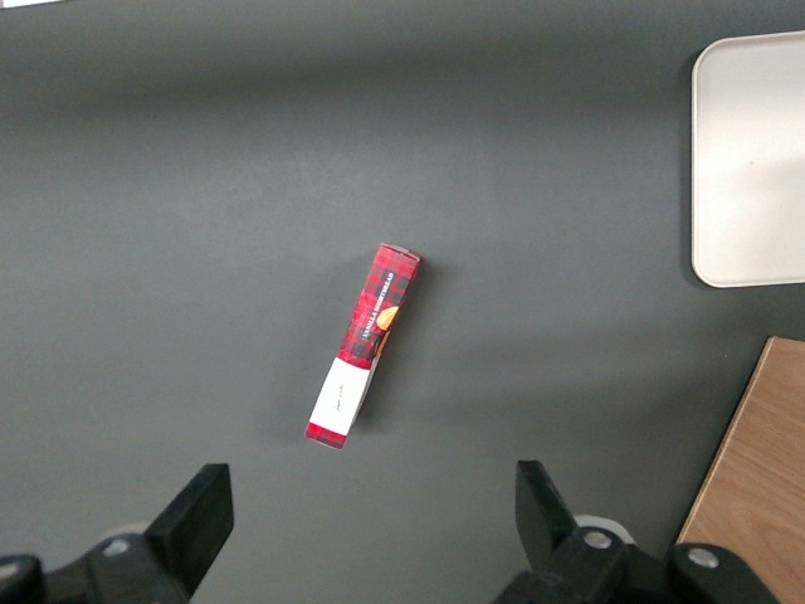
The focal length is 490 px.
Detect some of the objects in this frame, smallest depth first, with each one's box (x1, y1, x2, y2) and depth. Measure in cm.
1. red plaid box: [306, 244, 420, 449], 47.3 cm
2. brown wooden board: [679, 337, 805, 604], 50.9 cm
3. white tray: [692, 31, 805, 287], 52.4 cm

